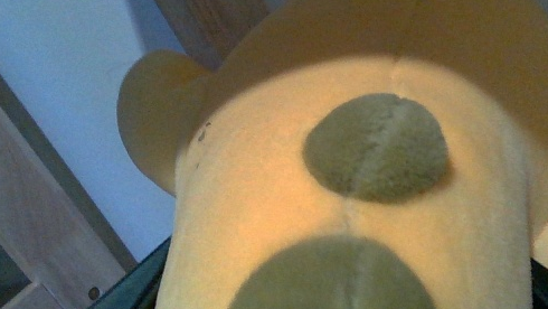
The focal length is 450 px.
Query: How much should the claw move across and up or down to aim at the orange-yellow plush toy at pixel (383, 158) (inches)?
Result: right: 0.2, then up: 1.5
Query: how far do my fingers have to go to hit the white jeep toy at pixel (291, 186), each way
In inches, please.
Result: White jeep toy not found
